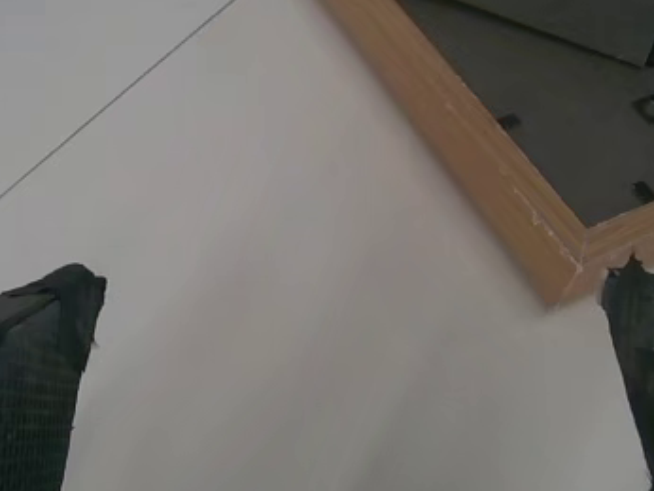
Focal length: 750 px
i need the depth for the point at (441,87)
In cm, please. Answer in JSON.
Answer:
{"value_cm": 22.2}
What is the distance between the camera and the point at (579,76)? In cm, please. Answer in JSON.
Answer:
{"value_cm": 22.6}
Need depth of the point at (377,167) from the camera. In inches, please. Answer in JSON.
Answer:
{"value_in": 9.4}
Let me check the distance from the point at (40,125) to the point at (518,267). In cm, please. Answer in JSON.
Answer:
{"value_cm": 16.2}
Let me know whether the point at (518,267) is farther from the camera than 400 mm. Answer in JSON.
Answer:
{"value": false}
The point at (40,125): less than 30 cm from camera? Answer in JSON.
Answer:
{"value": true}
